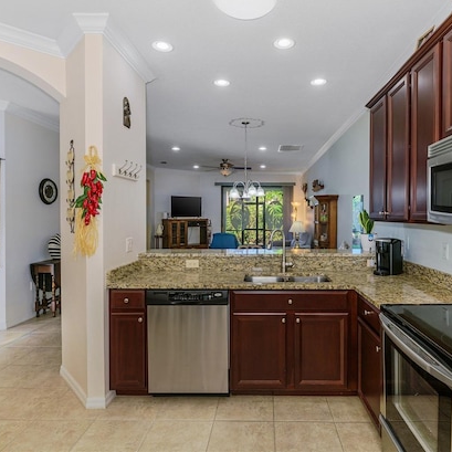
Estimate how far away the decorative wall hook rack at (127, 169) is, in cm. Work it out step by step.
Edge pixels: (111, 165), (142, 172)
Actual span: about 26.5 cm
Apparent span = sqrt((142 - 111)^2 + (172 - 165)^2) = 32 px
Focal length: about 350 px
Distance from the camera = focal length * actual span / apparent span = 350 * 26.5 / 32 = 289.8 cm
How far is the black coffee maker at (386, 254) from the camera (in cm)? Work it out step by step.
Edge pixels: (388, 237), (388, 275)
Actual span: about 31.1 cm
Apparent span = 275 - 237 = 38 px
Distance from the camera = focal length * actual span / apparent span = 350 * 31.1 / 38 = 286.4 cm
